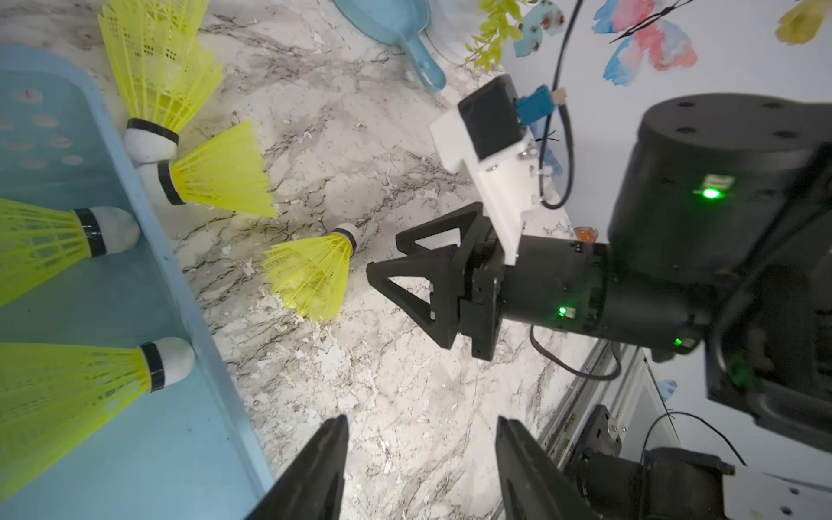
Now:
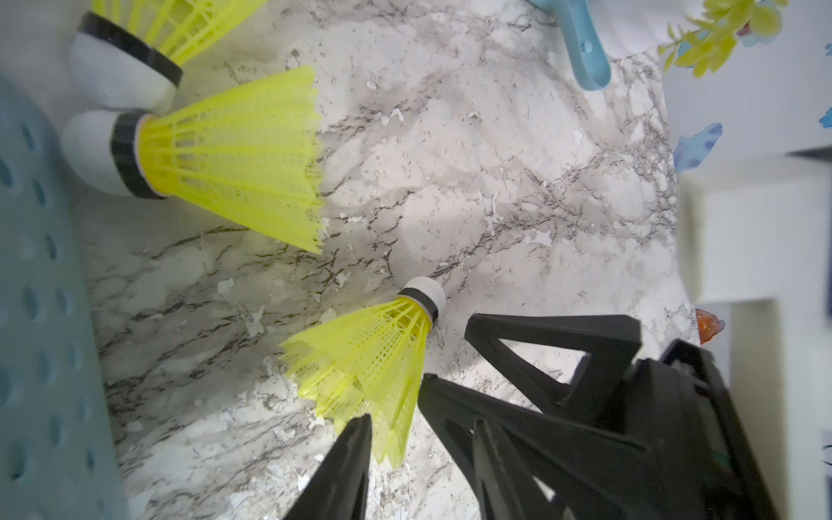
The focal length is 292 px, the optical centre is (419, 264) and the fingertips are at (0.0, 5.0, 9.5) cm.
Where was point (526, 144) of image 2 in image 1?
[403, 136]
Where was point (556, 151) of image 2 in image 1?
[427, 136]
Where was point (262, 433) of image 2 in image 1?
[267, 328]
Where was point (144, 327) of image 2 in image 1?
[187, 276]
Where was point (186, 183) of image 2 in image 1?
[200, 190]
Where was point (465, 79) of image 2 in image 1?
[349, 103]
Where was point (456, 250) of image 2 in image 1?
[367, 210]
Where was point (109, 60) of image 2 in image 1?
[147, 139]
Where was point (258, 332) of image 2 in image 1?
[251, 273]
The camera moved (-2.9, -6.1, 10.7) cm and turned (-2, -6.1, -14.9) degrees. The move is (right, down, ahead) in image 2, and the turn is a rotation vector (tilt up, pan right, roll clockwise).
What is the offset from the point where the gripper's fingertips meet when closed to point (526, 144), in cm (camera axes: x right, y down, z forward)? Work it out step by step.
Same point in image 1: (403, 136)
Lens distortion: small
Corrected for the turn = (403, 136) rotated by (2, 6.1, 14.9) degrees = (469, 127)
Disparity in x = 469 − 526 = -57 px
Pixels from centre = 469 − 419 = 50 px
Depth = (focal length × move right − pixels from centre × move ahead) / disparity = (292 × (-2.9) − 50 × 10.7) / (-57) = (-846.8 − 535) / (-57) = -1381.8 / (-57) = 24.2 cm
Right of the camera ≈ 8.8 cm
Down from the camera ≈ -9.3 cm
From the fingertips = (right, down, depth) − fingertips = (8.8, -9.3, 24.2) − (0.0, 5.0, 9.5) = (8.8, -14.3, 14.7) cm
Between the fingers? no
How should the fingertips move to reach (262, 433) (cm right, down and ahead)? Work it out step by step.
Same point in image 1: (267, 328)
Lens distortion: small
Corrected for the turn = (267, 328) rotated by (2, 6.1, 14.9) degrees = (296, 280)
Disparity in y = 280 − 433 = -153 px
Pixels from centre = 280 − 264 = 16 px
Depth = (focal length × move down − pixels from centre × move ahead) / disparity = (292 × (-6.1) − 16 × 10.7) / (-153) = (-1781.2 − 171.2) / (-153) = -1952.4 / (-153) = 12.8 cm
Right of the camera ≈ -7.0 cm
Down from the camera ≈ 7.0 cm
From the fingertips = (right, down, depth) − fingertips = (-7.0, 7.0, 12.8) − (0.0, 5.0, 9.5) = (-7.0, 2.0, 3.3) cm
Between the fingers? no
